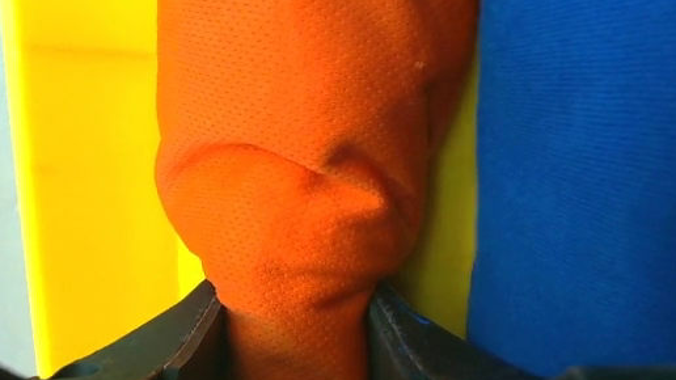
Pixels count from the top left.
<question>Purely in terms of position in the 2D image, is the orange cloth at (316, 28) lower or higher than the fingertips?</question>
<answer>higher</answer>
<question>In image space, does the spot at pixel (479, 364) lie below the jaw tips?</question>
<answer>yes</answer>
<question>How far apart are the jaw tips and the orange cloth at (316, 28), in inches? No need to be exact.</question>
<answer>3</answer>
